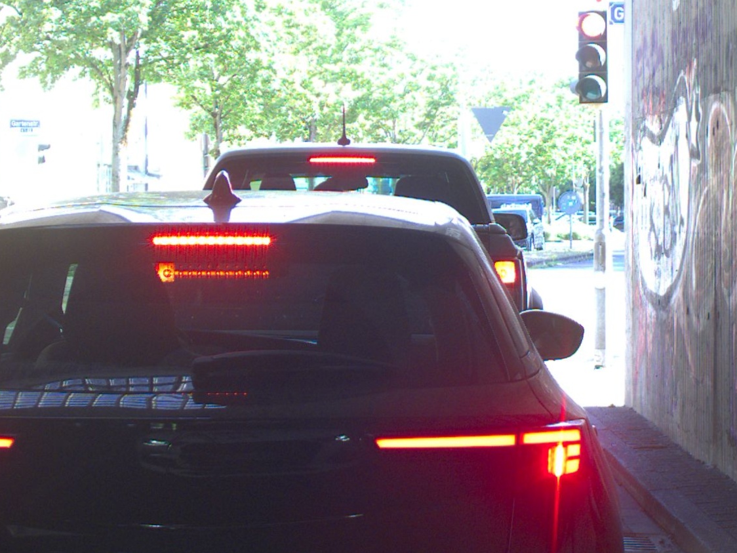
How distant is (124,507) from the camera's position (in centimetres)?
430

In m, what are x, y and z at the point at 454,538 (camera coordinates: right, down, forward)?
(0.17, 0.50, 4.36)

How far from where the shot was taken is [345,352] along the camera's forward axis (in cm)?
467

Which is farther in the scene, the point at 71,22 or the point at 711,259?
the point at 71,22

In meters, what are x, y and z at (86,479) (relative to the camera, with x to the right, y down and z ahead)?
(-0.53, 0.38, 4.27)

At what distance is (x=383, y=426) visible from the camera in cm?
437

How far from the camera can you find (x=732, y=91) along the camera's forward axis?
11903 millimetres

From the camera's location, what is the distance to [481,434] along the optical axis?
14.6ft

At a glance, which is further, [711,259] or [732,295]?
[711,259]

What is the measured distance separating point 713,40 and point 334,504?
8.69 meters

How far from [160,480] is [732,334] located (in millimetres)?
7977

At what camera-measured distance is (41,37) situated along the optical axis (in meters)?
57.2

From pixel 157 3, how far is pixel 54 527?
50231mm

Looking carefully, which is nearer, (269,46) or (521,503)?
(521,503)

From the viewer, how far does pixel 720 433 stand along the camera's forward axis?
40.3ft

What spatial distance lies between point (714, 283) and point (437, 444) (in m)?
8.42

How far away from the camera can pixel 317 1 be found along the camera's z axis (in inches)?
2725

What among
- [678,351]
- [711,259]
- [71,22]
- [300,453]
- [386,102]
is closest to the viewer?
[300,453]

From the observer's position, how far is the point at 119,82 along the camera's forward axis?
68.1m

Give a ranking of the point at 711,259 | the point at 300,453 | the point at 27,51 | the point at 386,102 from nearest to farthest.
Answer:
the point at 300,453
the point at 711,259
the point at 27,51
the point at 386,102

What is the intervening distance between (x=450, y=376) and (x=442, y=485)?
0.23m

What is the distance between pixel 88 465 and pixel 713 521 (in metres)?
6.46

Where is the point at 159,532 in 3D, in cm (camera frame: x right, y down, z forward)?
(-39, 48, 426)
